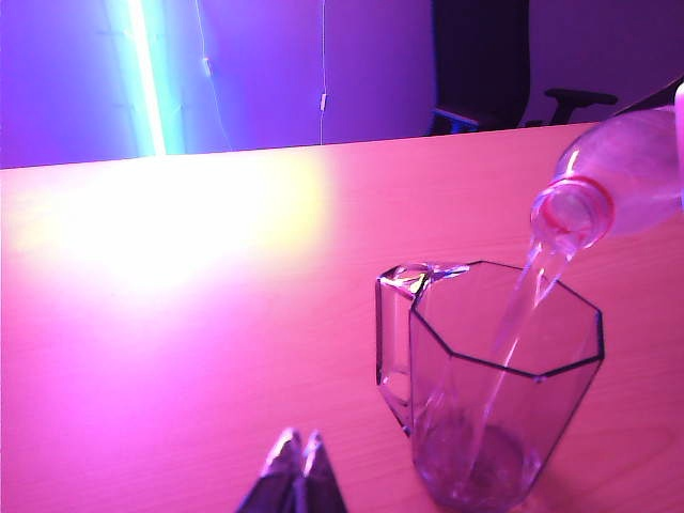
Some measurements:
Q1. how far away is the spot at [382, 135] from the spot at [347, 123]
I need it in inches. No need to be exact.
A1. approximately 6 in

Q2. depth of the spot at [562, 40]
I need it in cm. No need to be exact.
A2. approximately 203 cm

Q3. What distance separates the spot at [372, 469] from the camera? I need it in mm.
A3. approximately 257 mm

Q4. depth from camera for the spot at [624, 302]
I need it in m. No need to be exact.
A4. approximately 0.39 m

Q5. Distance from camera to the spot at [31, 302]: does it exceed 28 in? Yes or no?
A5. no

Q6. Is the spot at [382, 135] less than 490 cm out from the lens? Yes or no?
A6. yes

